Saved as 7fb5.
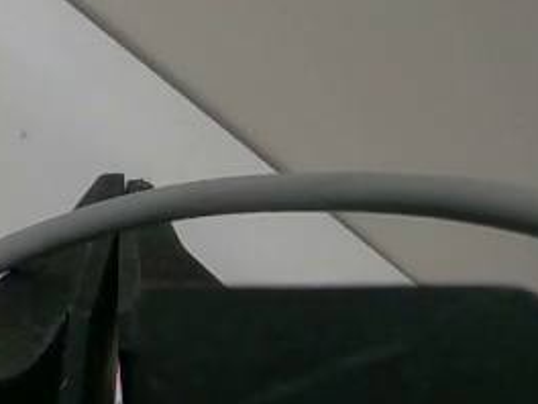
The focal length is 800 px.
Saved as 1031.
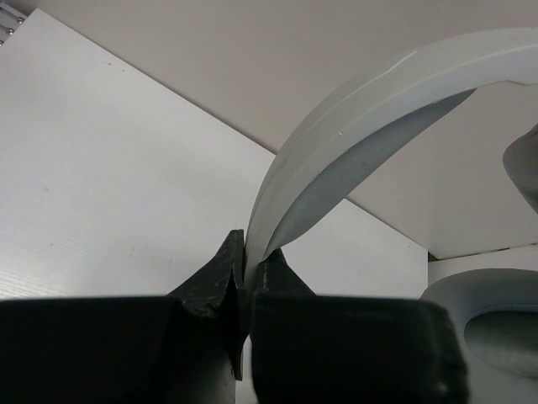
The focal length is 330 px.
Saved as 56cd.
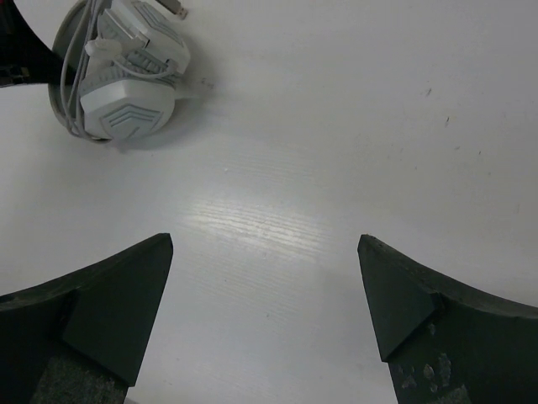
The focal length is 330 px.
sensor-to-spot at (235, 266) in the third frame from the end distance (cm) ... 68
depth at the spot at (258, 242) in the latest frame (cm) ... 36
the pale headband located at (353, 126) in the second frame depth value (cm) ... 9
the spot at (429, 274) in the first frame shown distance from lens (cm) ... 77
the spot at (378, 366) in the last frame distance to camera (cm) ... 30
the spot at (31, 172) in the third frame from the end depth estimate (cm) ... 62
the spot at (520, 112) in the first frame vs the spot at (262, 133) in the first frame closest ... spot at (520, 112) in the first frame
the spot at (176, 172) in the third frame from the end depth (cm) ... 69
